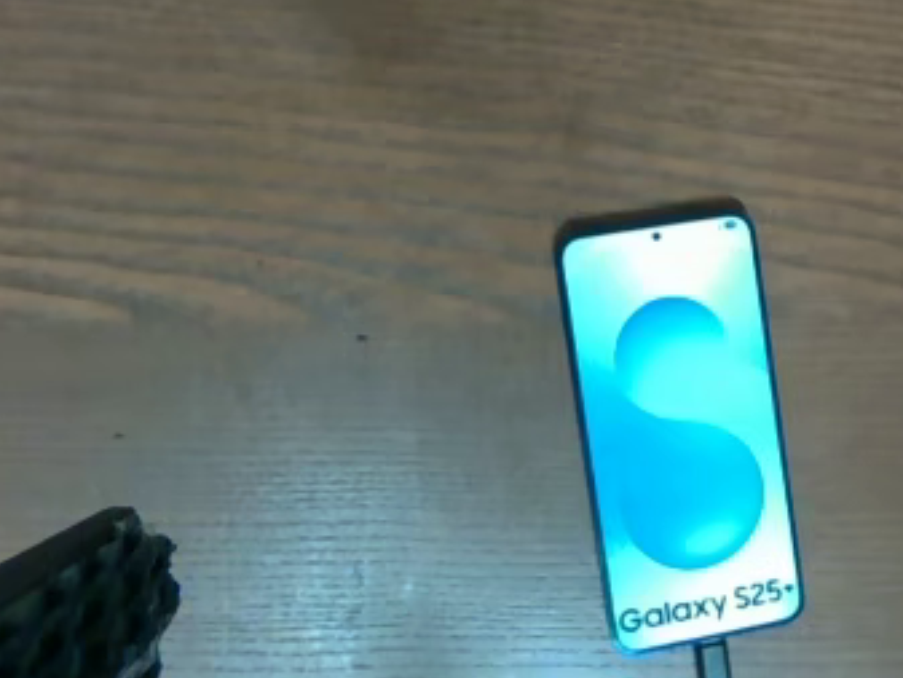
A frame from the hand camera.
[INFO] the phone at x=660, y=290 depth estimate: 319 millimetres
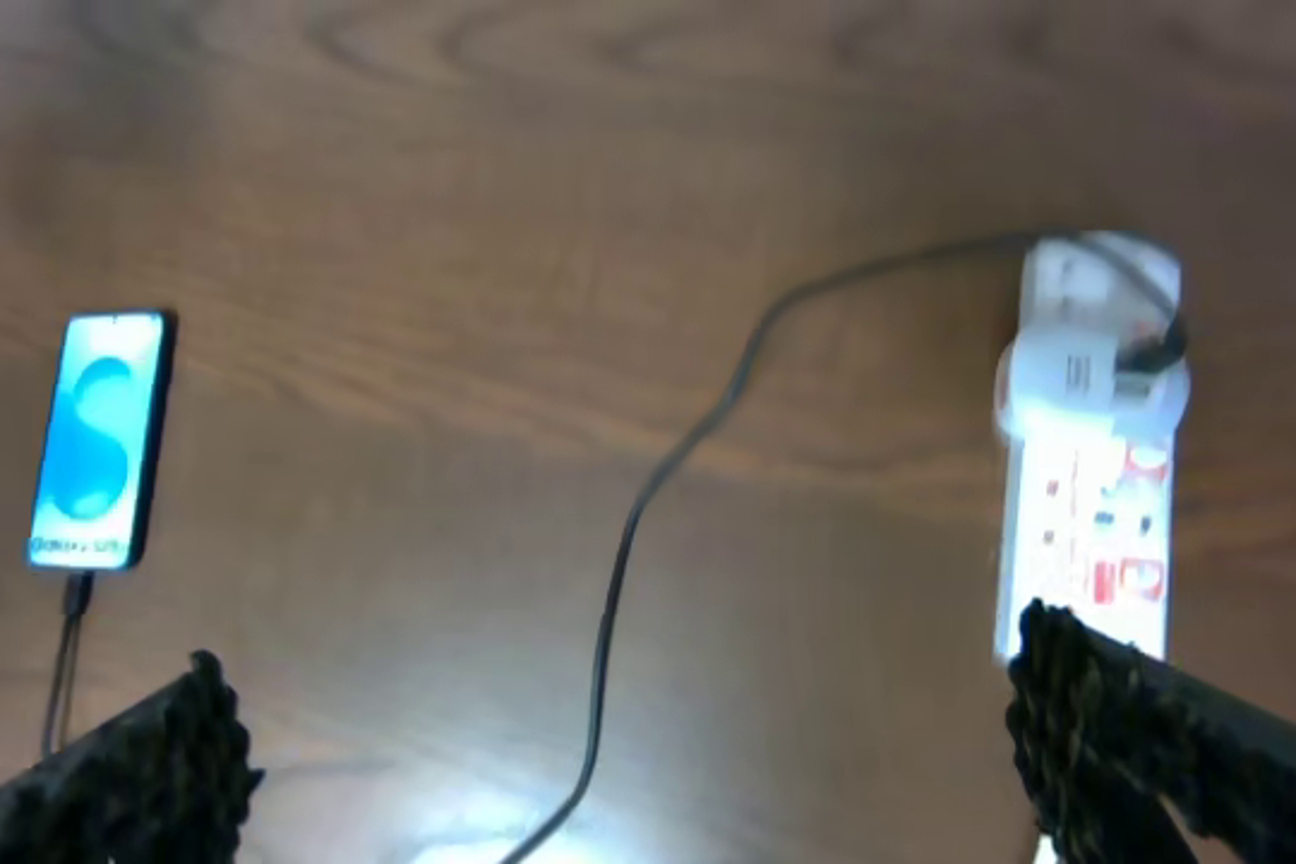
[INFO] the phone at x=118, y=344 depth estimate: 477 millimetres
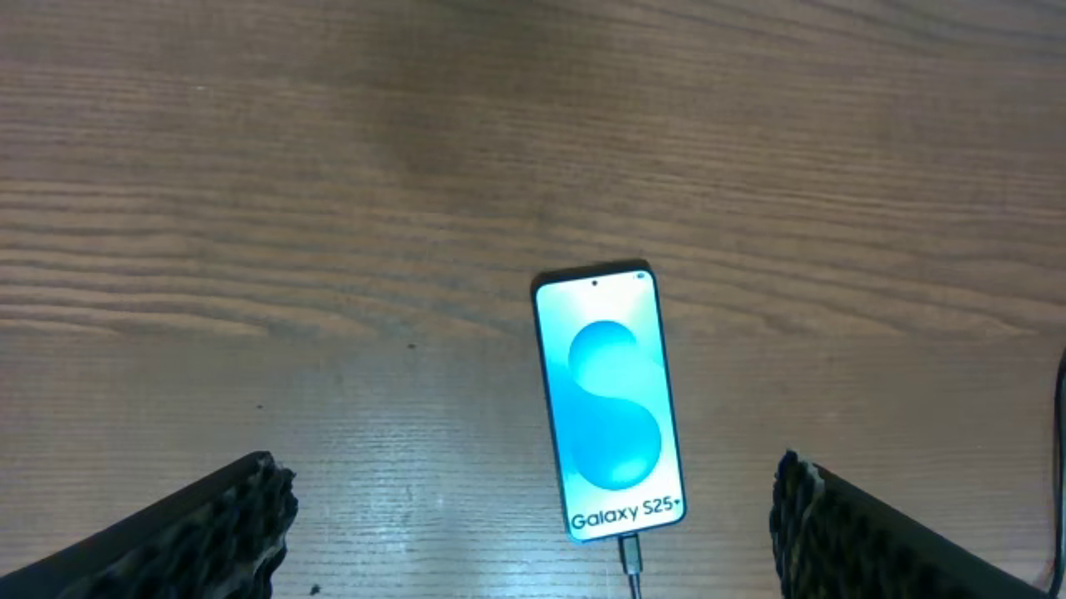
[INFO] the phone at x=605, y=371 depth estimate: 319 millimetres
